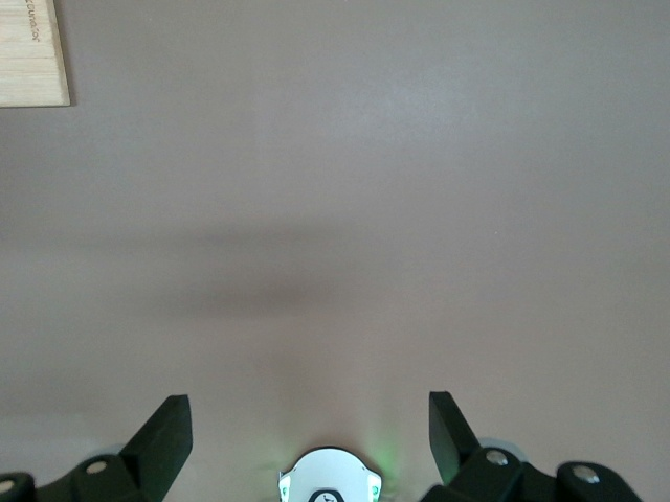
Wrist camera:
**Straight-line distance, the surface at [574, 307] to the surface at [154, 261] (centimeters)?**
69.7

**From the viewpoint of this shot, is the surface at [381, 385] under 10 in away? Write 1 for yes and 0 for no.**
0

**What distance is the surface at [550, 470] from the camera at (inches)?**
29.1

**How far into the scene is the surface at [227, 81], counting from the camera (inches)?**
23.4

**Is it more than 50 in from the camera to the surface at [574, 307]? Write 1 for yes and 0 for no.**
0

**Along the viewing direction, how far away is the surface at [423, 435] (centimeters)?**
72.8

